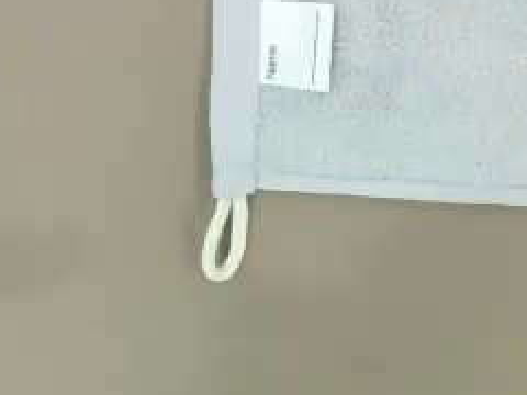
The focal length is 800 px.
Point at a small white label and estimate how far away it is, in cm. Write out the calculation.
Location: (295, 27)
Endpoints: (294, 88), (298, 2)
Apparent size = √((298 − 294)² + (88 − 2)²) = 86 px
Real size ≈ 3.1 cm
Depth = focal length × real size / apparent size = 800 × 3.1 / 86 = 28.8 cm
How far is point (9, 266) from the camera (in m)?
0.324
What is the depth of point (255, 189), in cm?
30.6
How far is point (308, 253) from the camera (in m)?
0.319
